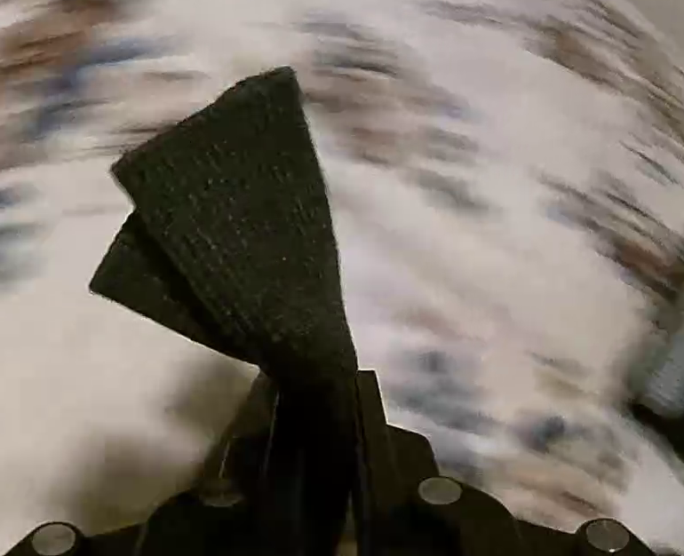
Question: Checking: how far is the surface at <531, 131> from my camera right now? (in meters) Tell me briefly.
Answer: 0.525 m or so.

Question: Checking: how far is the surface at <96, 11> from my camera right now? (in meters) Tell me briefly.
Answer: 0.348 m or so.

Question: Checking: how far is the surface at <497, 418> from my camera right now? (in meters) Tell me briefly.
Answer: 0.341 m or so.

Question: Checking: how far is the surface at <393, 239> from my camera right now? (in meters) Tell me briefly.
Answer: 0.367 m or so.

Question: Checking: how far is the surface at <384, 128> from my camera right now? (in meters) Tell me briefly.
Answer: 0.420 m or so.

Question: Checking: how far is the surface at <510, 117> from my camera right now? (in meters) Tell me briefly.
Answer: 0.518 m or so.

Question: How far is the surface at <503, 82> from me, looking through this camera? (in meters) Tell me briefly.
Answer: The camera is 0.551 m from the surface at <503, 82>.

